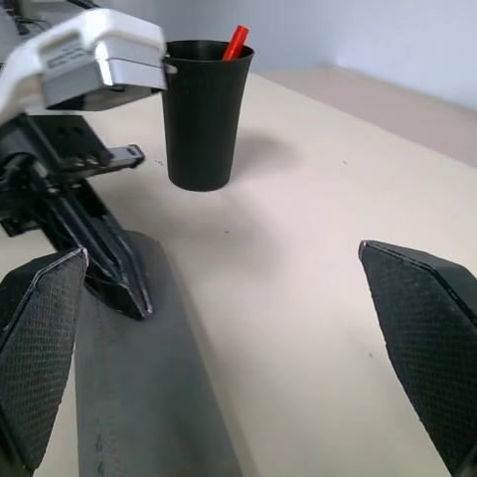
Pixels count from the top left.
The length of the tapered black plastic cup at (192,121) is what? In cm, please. 13.2cm
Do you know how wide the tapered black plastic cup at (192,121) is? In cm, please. 6.4cm
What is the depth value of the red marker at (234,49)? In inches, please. 13.2in
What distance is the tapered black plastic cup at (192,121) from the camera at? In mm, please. 319mm
